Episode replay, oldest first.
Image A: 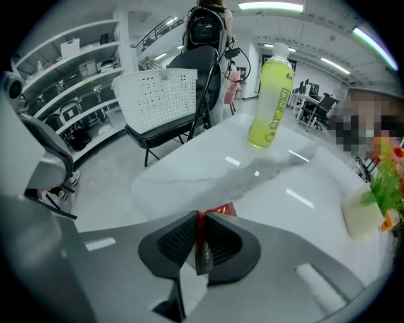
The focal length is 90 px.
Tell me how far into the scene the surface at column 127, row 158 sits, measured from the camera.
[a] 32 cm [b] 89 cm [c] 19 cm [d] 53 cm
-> [b]
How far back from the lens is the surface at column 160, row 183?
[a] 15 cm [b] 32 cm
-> [a]
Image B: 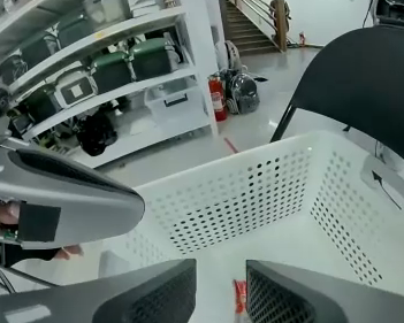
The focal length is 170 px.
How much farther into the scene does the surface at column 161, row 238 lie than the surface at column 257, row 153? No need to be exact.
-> 4 cm
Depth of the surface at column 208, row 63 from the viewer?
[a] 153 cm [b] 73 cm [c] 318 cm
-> [a]
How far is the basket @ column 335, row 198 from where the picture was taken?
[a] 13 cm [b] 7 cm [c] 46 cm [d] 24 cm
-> [d]
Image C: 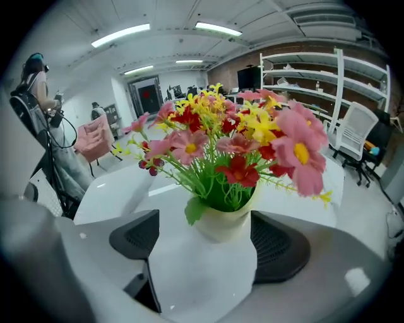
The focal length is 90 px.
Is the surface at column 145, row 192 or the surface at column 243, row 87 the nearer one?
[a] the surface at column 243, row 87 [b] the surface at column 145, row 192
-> [b]
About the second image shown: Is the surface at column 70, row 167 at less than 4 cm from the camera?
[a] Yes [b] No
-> [b]
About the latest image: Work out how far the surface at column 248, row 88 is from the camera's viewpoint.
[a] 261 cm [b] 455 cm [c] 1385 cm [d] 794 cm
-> [a]
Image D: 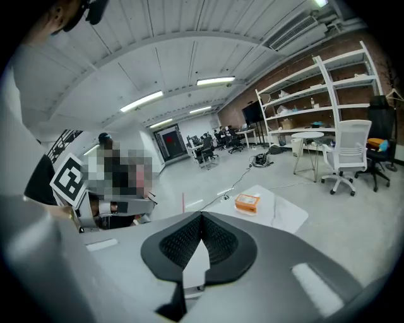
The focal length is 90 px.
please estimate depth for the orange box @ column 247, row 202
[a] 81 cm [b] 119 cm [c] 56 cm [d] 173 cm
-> [c]
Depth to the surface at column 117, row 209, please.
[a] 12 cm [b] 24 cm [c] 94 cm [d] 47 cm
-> [a]
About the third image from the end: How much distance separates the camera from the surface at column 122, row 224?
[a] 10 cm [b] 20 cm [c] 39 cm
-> [a]
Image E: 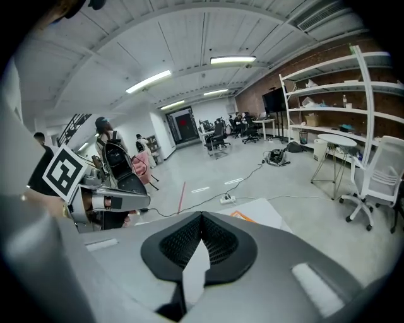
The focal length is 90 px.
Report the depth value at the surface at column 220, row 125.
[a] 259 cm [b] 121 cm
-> [a]
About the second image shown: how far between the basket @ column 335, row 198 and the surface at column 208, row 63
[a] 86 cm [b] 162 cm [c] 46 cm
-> [b]
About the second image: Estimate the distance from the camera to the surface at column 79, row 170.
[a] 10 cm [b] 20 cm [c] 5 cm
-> [a]
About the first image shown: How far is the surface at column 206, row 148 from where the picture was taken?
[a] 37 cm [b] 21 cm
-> [b]
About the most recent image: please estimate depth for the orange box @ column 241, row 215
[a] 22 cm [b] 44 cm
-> [b]
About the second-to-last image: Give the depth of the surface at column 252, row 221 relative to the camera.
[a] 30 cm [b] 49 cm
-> [b]
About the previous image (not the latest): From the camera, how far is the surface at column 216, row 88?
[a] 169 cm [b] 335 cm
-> [b]
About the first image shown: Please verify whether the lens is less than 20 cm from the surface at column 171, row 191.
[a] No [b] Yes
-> [b]
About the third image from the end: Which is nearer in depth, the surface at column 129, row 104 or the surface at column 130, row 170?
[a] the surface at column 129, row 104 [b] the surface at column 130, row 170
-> [b]
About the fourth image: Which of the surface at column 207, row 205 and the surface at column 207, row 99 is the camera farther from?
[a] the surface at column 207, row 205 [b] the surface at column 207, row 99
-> [b]
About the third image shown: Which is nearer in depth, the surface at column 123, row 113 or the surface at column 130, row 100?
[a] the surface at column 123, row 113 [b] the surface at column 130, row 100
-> [a]
